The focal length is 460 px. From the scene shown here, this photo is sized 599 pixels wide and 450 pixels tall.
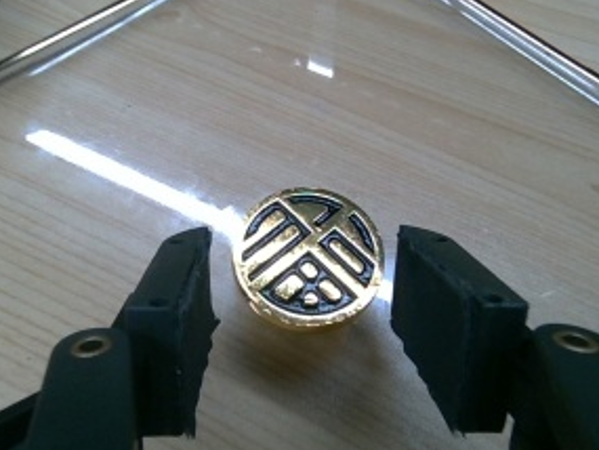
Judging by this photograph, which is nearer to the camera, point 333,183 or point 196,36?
point 333,183

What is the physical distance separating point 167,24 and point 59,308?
11.1cm

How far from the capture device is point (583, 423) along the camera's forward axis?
5.3 cm

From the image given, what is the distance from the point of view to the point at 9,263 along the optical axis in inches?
4.78

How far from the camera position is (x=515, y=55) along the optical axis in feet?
0.57

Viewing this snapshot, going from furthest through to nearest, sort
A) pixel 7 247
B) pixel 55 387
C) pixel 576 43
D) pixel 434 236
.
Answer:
pixel 576 43, pixel 7 247, pixel 434 236, pixel 55 387

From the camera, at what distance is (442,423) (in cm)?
11.3

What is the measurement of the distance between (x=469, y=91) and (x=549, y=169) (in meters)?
0.04

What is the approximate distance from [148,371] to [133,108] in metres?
0.11

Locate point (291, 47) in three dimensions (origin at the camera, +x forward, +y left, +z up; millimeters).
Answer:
(167, 3, 65)

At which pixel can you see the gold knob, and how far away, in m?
(307, 257), 0.093 m

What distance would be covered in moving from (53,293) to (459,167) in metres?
0.13

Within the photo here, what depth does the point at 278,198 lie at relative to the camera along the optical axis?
0.319 feet

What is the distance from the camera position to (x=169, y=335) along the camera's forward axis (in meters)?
0.07

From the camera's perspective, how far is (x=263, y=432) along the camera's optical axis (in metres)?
0.11

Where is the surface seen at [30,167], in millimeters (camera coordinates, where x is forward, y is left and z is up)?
(136, 84, 18)

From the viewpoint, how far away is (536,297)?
13.0 centimetres

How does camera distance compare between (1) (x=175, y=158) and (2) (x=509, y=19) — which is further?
(2) (x=509, y=19)
